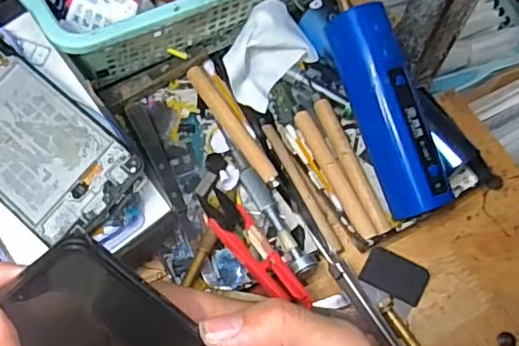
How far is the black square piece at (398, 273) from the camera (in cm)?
36.0
